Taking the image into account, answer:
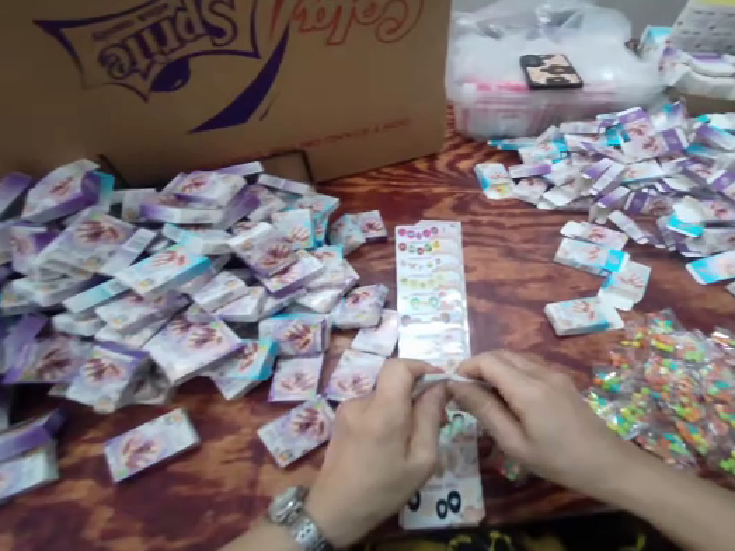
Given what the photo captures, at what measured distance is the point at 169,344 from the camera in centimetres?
43.3

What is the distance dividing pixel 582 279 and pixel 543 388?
27.8 cm

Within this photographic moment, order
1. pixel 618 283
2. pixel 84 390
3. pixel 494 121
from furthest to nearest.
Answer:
pixel 494 121, pixel 618 283, pixel 84 390

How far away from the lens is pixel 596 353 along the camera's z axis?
456 mm

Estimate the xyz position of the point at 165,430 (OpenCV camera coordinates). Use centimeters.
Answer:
(-16.1, 16.4, 44.9)

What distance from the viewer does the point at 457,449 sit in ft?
1.289

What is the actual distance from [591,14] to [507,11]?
0.157m

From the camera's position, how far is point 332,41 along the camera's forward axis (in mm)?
425

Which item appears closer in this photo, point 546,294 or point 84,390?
point 84,390

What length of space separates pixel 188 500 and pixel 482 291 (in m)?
0.345

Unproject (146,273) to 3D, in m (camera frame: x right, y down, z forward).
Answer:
(-0.181, -0.007, 0.418)

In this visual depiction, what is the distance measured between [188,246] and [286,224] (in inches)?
4.22

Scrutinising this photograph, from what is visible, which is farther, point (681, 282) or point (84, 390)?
point (681, 282)

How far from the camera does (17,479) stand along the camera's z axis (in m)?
0.446

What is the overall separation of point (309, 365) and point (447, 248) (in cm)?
21.9

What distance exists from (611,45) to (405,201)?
0.507 metres

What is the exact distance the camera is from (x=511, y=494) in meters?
0.402

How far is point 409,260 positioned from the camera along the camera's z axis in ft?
1.692

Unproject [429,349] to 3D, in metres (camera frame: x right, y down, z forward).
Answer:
(0.064, 0.094, 0.458)

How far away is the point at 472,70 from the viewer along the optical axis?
0.602m

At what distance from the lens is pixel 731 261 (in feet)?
1.604

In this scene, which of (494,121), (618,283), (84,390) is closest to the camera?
(84,390)
